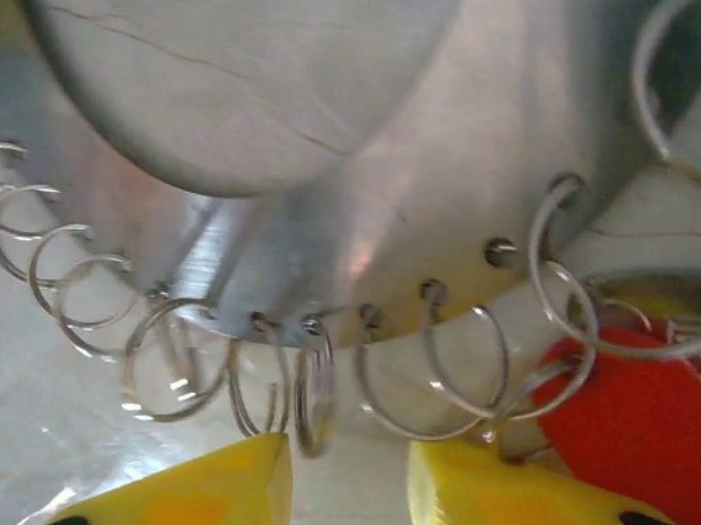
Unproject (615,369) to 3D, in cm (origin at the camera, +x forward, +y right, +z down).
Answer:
(6.9, 3.4, 1.4)

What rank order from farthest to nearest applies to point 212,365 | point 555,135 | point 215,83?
point 212,365, point 215,83, point 555,135

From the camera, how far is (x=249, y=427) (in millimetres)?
113

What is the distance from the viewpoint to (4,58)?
0.107 metres

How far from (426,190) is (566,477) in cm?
4.7

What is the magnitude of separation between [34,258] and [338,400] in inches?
3.34

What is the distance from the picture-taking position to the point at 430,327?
3.23 inches

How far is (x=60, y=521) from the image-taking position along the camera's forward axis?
0.205 ft

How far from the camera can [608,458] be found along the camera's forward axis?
0.235 ft

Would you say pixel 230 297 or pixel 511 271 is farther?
pixel 230 297

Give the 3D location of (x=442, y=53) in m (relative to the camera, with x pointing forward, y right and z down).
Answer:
(0.067, 0.012, -0.027)

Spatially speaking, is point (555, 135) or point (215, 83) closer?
point (555, 135)

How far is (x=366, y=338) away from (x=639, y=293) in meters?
0.041

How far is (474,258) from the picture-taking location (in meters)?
0.075

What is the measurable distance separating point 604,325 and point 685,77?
3.1 centimetres

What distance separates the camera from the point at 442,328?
81 mm

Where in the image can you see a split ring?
(314,400)

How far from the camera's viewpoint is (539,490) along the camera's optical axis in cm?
7.0
